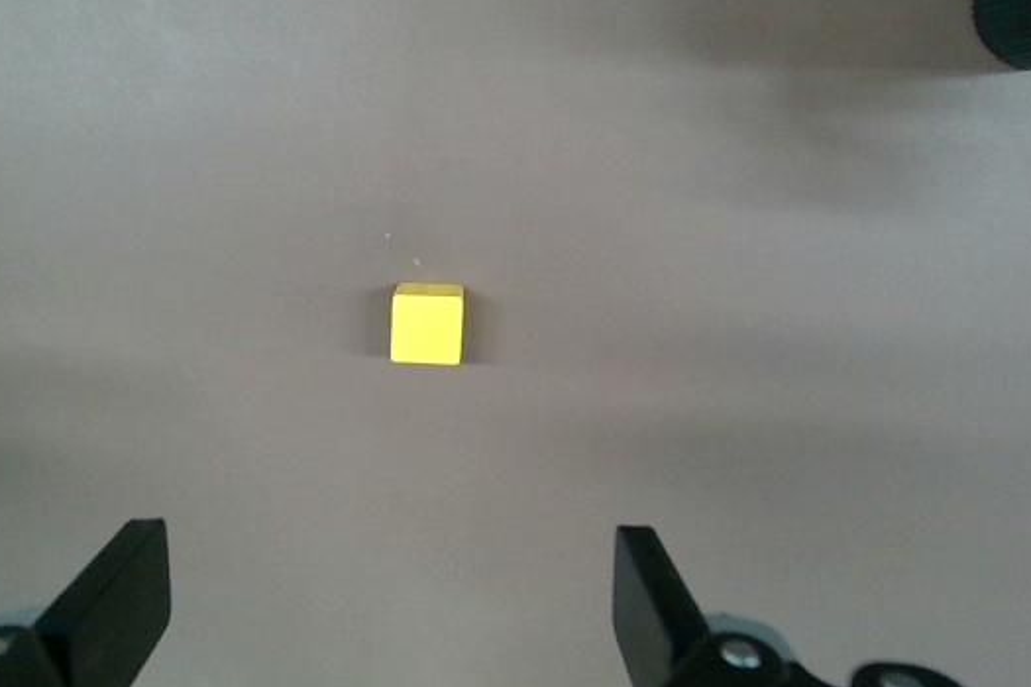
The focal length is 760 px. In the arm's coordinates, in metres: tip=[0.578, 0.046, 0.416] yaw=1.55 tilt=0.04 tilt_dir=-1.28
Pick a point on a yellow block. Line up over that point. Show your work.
Yellow block: pixel (429, 313)
Where the gripper would land: (449, 275)
Offset right in the image ≈ -0.013 m
Offset up in the image ≈ -0.018 m
Image right, in the arm's axes = (cos(yaw), sin(yaw)) = (cos(1.55), sin(1.55)) = (0.021, 1.000)
Image up, in the arm's axes = (-sin(yaw), cos(yaw)) = (-1.000, 0.021)
Move = offset right * image right + offset up * image up = -0.013 * (0.021, 1.000) + (-0.018) * (-1.000, 0.021) = (0.018, -0.013) m
New position = tip + move = (0.578, 0.046) + (0.018, -0.013) = (0.596, 0.033) m
Length of the move = sqrt(0.018^2 + (-0.013)^2) = 0.022 m
Lined up before the move (within 0.02 m)? 0.022 >= 0.02, so no
